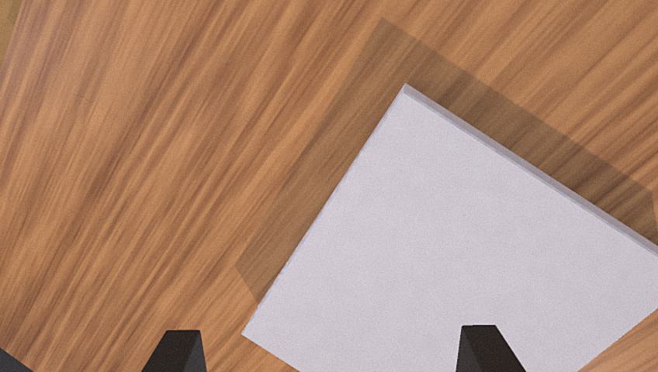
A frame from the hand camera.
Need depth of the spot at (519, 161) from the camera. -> 6.0 inches
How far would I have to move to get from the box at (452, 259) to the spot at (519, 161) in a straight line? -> 1.8 inches
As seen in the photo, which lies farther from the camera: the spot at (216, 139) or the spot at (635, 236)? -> the spot at (216, 139)
